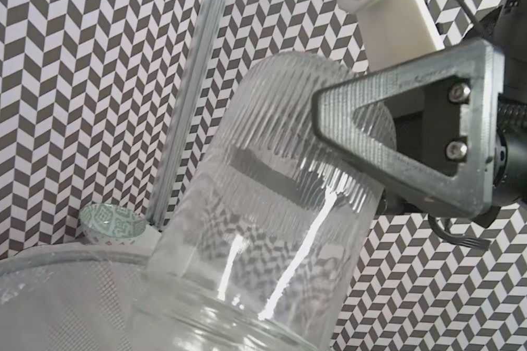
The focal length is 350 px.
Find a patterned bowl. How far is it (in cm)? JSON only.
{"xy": [112, 224], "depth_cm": 68.7}
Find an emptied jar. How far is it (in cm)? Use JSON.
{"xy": [276, 287], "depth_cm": 13.1}
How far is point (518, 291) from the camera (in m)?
0.629
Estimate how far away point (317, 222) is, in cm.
13.3
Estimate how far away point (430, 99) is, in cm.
14.8
